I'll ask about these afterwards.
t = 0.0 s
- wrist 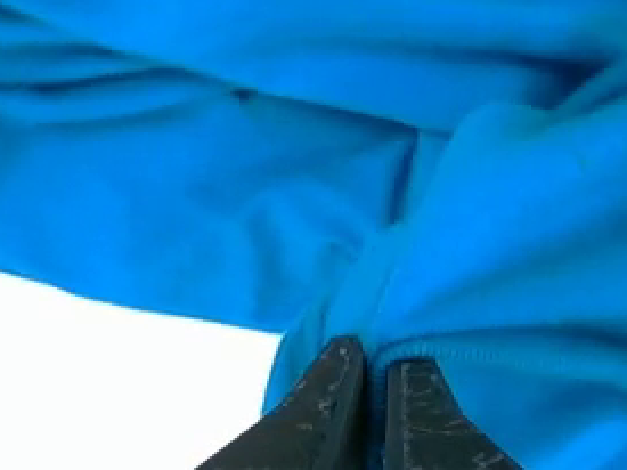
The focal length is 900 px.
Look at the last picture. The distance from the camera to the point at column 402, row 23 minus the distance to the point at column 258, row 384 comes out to -6 cm.
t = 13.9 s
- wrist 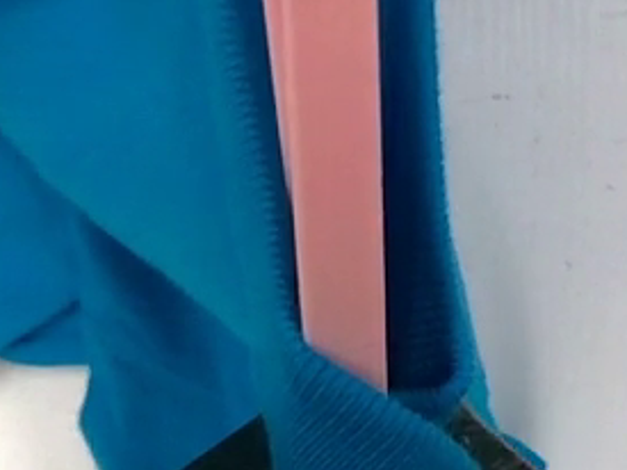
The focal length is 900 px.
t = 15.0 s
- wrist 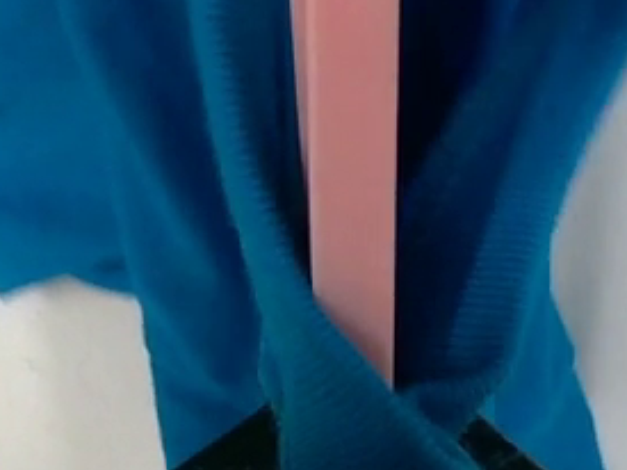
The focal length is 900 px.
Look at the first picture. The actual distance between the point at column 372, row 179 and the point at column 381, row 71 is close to 3 cm.
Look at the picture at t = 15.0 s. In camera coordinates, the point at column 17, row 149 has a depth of 26 cm.
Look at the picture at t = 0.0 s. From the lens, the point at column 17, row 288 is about 31 cm away.
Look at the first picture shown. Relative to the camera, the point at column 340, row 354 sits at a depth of 13 cm.
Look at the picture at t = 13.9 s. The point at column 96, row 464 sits 29 cm from the camera.
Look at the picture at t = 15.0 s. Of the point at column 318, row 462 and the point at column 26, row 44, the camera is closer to the point at column 318, row 462.
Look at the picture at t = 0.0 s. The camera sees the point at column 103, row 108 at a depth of 28 cm.
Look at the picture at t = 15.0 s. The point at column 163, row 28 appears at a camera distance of 22 cm.
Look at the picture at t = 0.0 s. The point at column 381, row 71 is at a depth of 25 cm.
